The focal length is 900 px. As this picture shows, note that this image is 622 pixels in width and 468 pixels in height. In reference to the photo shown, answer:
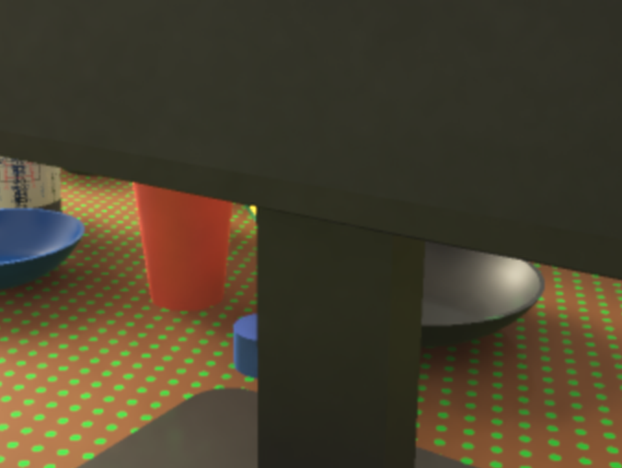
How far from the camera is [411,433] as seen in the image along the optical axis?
1.106 feet

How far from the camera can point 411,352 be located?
32.4 cm

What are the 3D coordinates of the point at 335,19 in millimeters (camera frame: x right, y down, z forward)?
(8, -66, 274)

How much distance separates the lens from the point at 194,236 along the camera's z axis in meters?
0.55

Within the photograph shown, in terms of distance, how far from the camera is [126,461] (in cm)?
39.1

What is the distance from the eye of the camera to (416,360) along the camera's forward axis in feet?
1.08

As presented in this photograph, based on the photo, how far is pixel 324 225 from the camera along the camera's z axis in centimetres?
30.9

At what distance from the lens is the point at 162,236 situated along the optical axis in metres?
0.55

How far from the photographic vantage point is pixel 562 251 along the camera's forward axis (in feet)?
0.84

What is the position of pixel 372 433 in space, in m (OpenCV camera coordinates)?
(0.021, 0.070, 0.321)

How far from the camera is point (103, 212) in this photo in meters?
0.77
